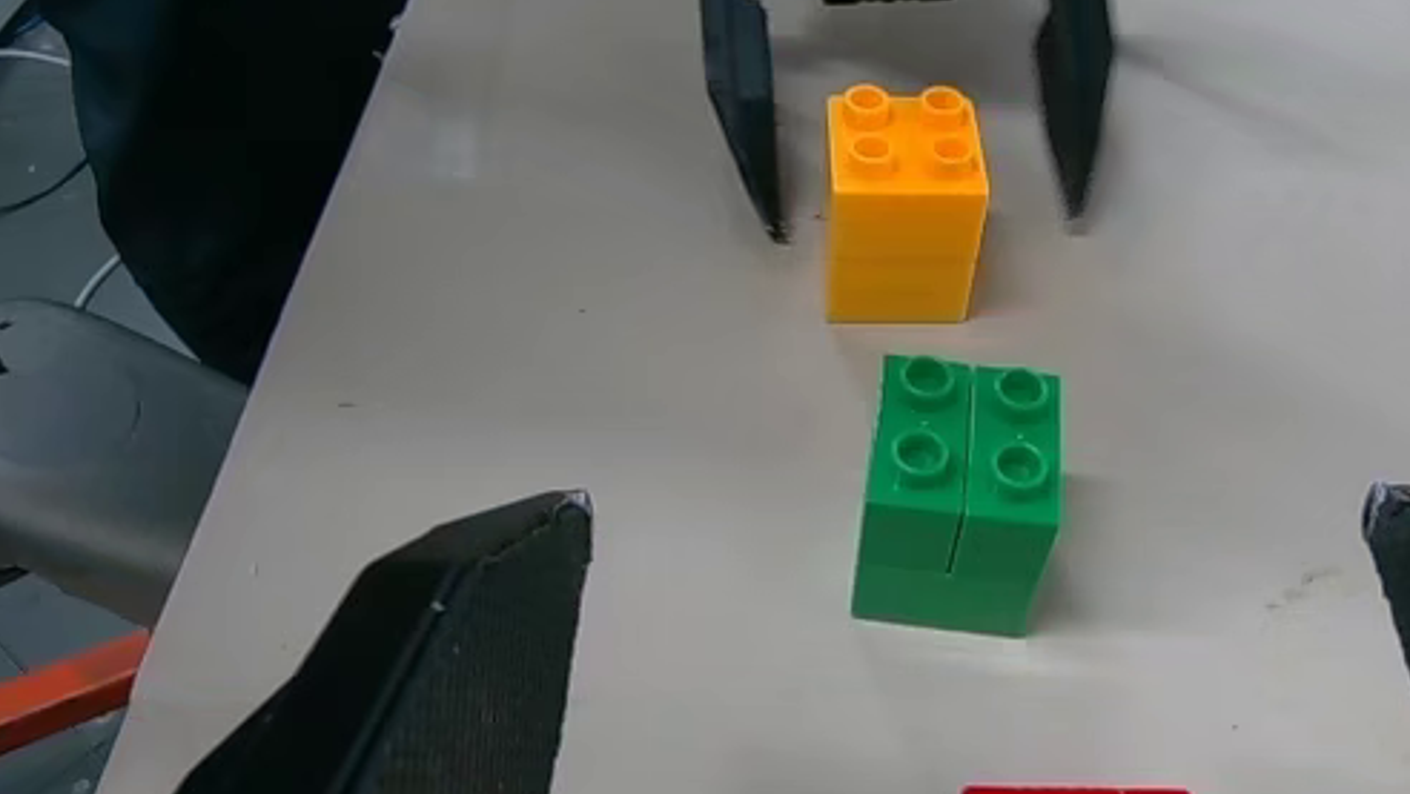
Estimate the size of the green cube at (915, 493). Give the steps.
Physical size ≈ 3.4 cm
Edges: (907, 570), (931, 359)
Size in pixels = √((931 − 907)² + (570 − 359)²) = 212 px
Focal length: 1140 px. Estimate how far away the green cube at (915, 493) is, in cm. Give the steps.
Distance = focal length × physical size ÷ size in pixels = 1140 × 3.4 ÷ 212 = 18.3 cm
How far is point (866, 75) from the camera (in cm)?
28.8
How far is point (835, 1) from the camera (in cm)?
27.7
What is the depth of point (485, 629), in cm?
7.5
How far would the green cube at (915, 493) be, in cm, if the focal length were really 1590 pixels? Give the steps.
Distance = focal length × physical size ÷ size in pixels = 1590 × 3.4 ÷ 212 = 25.5 cm
